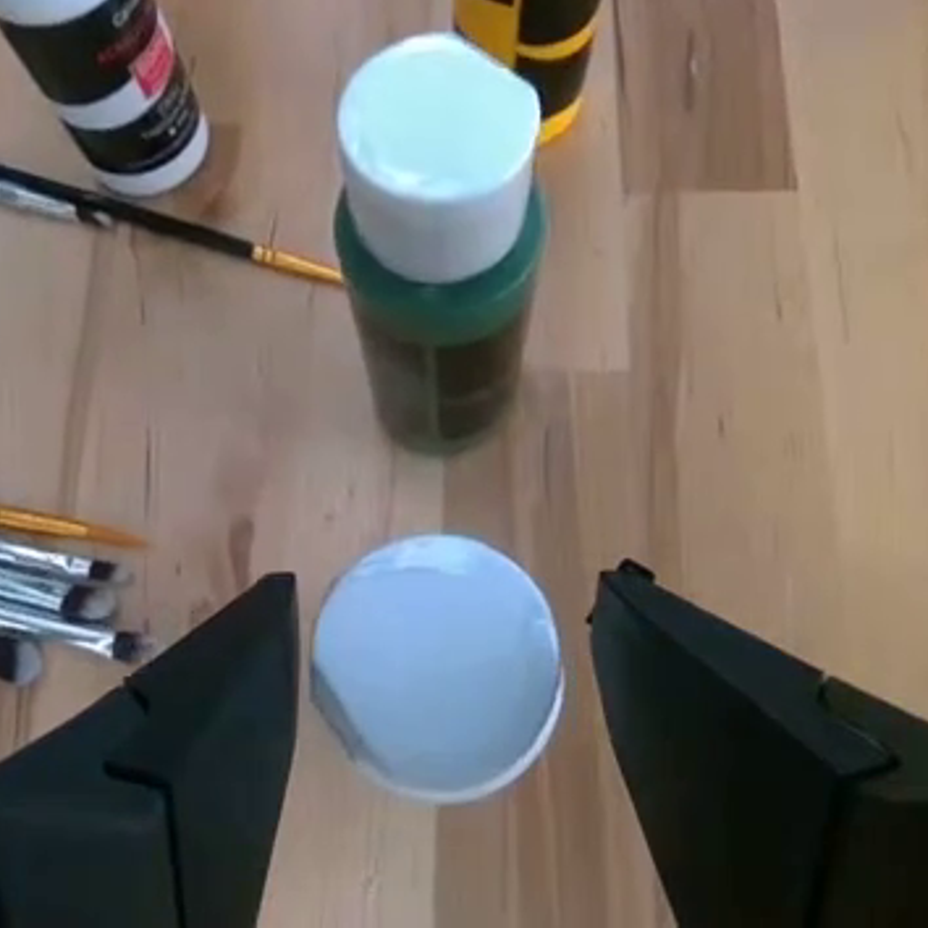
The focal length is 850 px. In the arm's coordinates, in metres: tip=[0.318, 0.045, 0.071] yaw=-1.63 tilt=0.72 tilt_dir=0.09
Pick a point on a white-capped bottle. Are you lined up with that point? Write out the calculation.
White-capped bottle: at (433, 664)
Spot straight below the gripper: (462, 603)
Gap right in the image ≈ -0.004 m
Gap up in the image ≈ -0.008 m
Image right, in the arm's axes = (cos(yaw), sin(yaw)) = (cos(-1.63), sin(-1.63)) = (-0.059, -0.998)
Image up, in the arm's axes = (-sin(yaw), cos(yaw)) = (0.998, -0.059)
Move = gap right × image right + gap up × image up = -0.004 × (-0.059, -0.998) + (-0.008) × (0.998, -0.059) = (-0.008, 0.004) m
Goal = tip + move = (0.318, 0.045) + (-0.008, 0.004) = (0.310, 0.049) m
Distance to move = √((-0.008)² + 0.004²) = 0.009 m
Lined up (within 0.02 m)? 0.009 < 0.02, so yes
